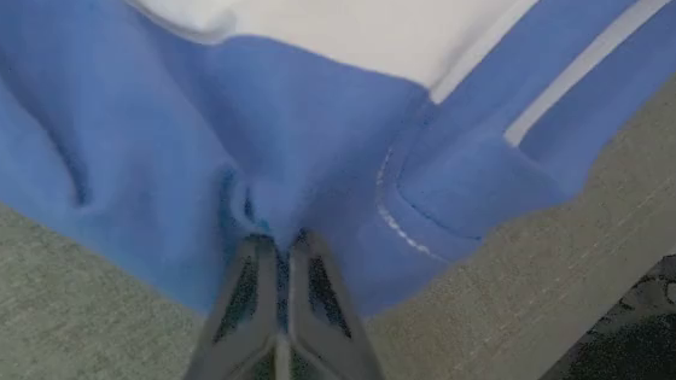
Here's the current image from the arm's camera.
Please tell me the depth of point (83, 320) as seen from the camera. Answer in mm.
About 130mm.

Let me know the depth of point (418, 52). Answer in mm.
Point (418, 52) sits about 174mm away.

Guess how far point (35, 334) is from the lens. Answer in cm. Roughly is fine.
Roughly 13cm from the viewpoint.

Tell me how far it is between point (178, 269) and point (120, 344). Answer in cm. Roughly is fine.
Close to 3cm.

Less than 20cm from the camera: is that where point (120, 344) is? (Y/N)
Y

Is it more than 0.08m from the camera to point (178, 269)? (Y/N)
Y

